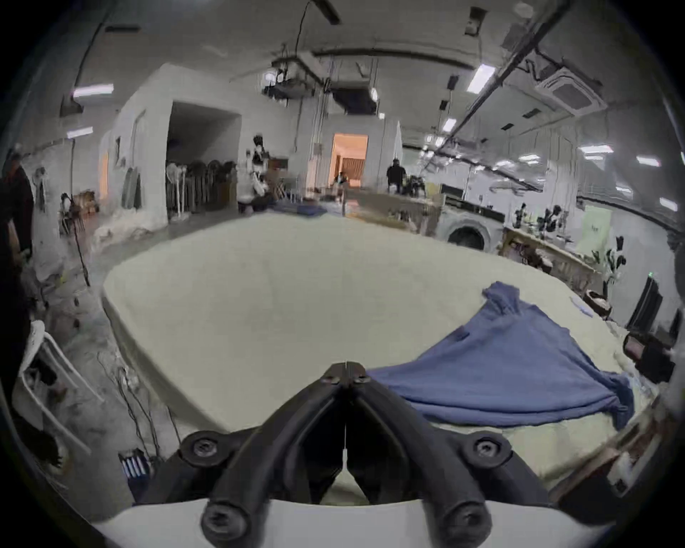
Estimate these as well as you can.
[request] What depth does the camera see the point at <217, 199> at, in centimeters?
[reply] approximately 377.7 cm
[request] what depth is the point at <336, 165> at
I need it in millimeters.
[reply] approximately 6020 mm
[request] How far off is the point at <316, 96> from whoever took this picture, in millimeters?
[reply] approximately 4490 mm
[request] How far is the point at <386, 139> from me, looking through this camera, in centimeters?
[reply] approximately 525.0 cm
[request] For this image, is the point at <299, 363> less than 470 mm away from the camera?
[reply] yep
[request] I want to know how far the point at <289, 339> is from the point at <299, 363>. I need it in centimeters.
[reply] approximately 4.3 cm
